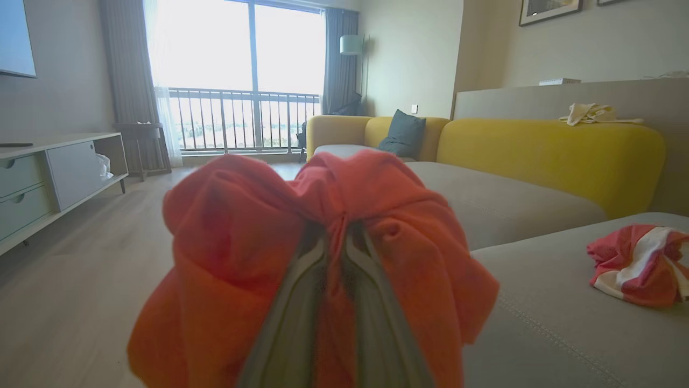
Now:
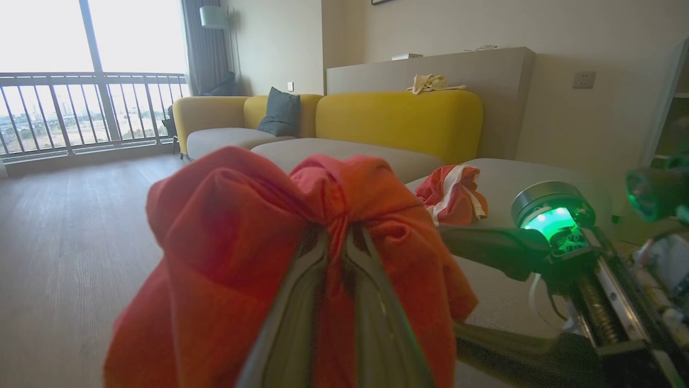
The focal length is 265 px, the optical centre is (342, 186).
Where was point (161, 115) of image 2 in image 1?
[295, 129]
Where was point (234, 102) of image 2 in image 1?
[358, 121]
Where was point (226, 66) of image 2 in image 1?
[355, 88]
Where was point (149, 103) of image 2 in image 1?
[288, 118]
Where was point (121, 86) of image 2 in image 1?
[270, 103]
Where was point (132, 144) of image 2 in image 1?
[269, 151]
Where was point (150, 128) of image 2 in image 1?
[286, 139]
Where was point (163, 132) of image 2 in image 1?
[295, 144]
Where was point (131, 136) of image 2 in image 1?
[270, 144]
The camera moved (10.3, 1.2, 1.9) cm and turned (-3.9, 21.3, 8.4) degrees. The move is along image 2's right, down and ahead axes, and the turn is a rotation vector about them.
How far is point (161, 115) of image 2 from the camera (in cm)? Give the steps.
Match in image 1: (295, 129)
Lens distortion: small
With the camera's turn undone = (295, 129) rotated by (3.9, -21.3, -8.4) degrees = (167, 116)
Disparity in x = 167 - 161 = 6 px, too small to triangulate
Depth by eye ≈ 317.6 cm
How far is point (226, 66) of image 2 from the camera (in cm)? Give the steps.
Match in image 1: (355, 88)
Lens distortion: small
With the camera's turn undone = (355, 88) rotated by (3.9, -21.3, -8.4) degrees = (235, 66)
Disparity in x = 235 - 226 = 9 px, too small to triangulate
Depth by eye ≈ 334.9 cm
